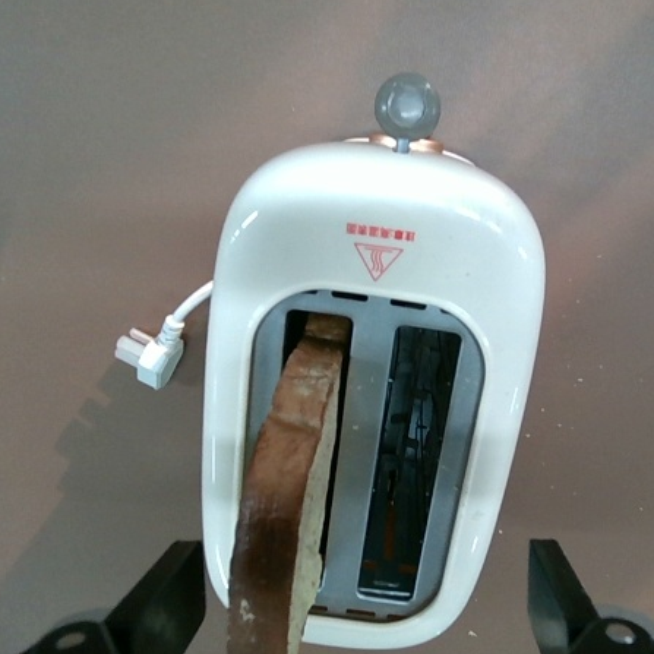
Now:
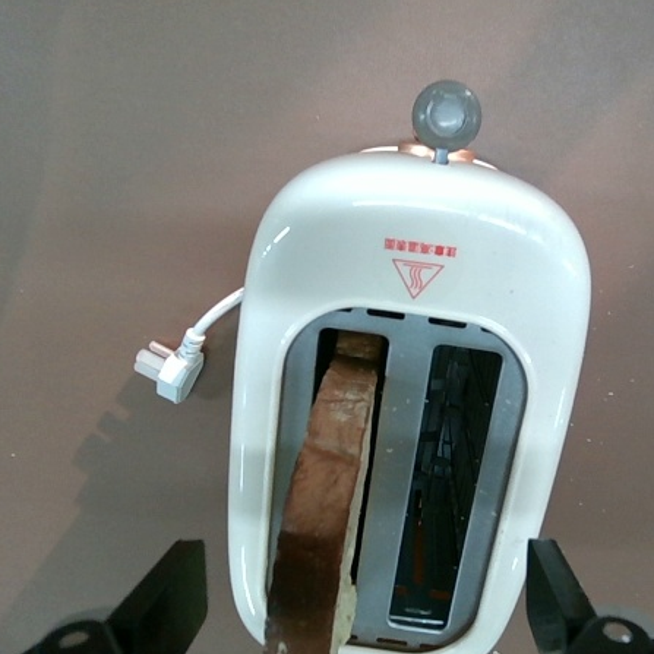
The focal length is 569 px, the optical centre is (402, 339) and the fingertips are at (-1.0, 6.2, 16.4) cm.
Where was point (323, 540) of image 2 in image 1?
[282, 504]
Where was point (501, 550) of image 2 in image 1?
[462, 523]
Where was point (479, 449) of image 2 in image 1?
[442, 427]
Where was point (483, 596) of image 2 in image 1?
[446, 568]
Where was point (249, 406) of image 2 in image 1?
[219, 384]
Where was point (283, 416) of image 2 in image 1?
[252, 394]
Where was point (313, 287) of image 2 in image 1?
[280, 270]
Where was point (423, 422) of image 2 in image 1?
[389, 401]
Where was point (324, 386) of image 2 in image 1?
[289, 364]
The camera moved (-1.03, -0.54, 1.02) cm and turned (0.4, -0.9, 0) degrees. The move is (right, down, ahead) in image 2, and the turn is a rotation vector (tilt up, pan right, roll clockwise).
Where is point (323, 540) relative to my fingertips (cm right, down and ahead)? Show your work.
Match in image 1: (282, 504)
Lens distortion: small
Without the rotation = (282, 504) rotated by (-0.4, 0.9, 0) degrees = (291, 508)
Shift in x = 291 − 323 = -32 px
Pixels from centre = 291 − 402 = -111 px
Depth = (focal length × move right − pixels from centre × move ahead) / shift = (569 × (-1.03) − (-111) × 1.02) / (-32) = (-586.07 − (-113.22)) / (-32) = -472.85 / (-32) = 14.8 cm
Right of the camera = (x − centre x) × depth / focal length = (323 − 402) × 14.8 / 569 = -2.1 cm
Down from the camera = (y − centre y) × depth / focal length = (540 − 339) × 14.8 / 569 = 5.2 cm
Offset = (right, down, depth) − fingertips = (-2.1, 5.2, 14.8) − (-1.0, 6.2, 16.4) = (-1.1, -1.0, -1.6) cm
Between the fingers? maybe
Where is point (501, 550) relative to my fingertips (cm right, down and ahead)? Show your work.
Match in image 1: (462, 523)
Lens distortion: small
Without the rotation = (462, 523) rotated by (-0.4, 0.9, 0) degrees = (471, 528)
Shift in x = 471 − 501 = -30 px
Pixels from centre = 471 − 402 = 69 px
Depth = (focal length × move right − pixels from centre × move ahead) / shift = (569 × (-1.03) − 69 × 1.02) / (-30) = (-586.07 − 70.38) / (-30) = -656.45 / (-30) = 21.9 cm
Right of the camera = (x − centre x) × depth / focal length = (501 − 402) × 21.9 / 569 = 3.8 cm
Down from the camera = (y − centre y) × depth / focal length = (550 − 339) × 21.9 / 569 = 8.1 cm
Offset = (right, down, depth) − fingertips = (3.8, 8.1, 21.9) − (-1.0, 6.2, 16.4) = (4.8, 1.9, 5.5) cm
Between the fingers? no
